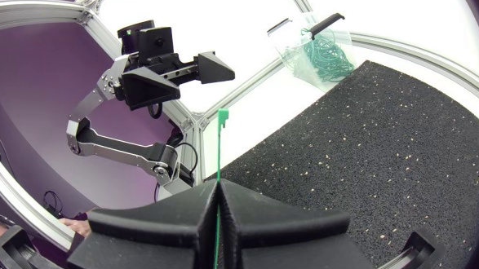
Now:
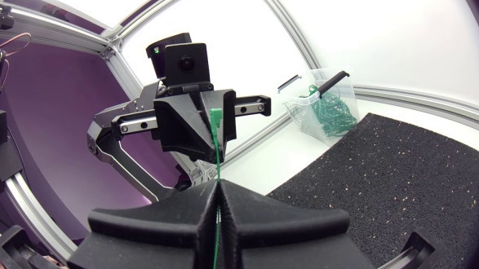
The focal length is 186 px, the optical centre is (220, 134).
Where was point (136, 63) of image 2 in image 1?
[115, 22]
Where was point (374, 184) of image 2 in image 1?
[375, 136]
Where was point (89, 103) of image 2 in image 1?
[76, 71]
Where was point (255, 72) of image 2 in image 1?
[242, 16]
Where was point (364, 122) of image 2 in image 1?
[362, 69]
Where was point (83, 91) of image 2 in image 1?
[69, 62]
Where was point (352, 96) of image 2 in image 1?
[348, 43]
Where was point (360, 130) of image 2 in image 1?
[357, 77]
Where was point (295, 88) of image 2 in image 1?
[286, 31]
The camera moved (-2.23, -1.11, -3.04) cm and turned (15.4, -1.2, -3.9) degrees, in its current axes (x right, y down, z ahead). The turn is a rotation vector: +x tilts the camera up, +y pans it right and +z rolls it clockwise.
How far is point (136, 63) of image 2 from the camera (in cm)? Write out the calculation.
Same point in image 1: (115, 22)
Lens distortion: too large to triangulate
Estimated depth: about 72.1 cm
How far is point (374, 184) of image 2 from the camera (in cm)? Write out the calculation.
Same point in image 1: (375, 136)
Lens distortion: too large to triangulate
Estimated depth: about 25.8 cm
